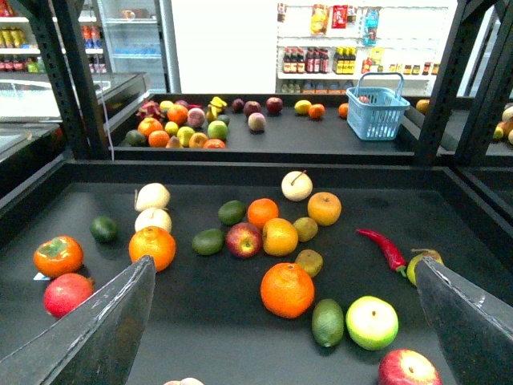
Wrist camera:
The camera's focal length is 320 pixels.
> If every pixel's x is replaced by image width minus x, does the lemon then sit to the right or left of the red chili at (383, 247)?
Right
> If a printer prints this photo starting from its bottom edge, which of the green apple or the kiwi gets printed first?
The green apple
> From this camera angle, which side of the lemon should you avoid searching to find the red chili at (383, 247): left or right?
Left
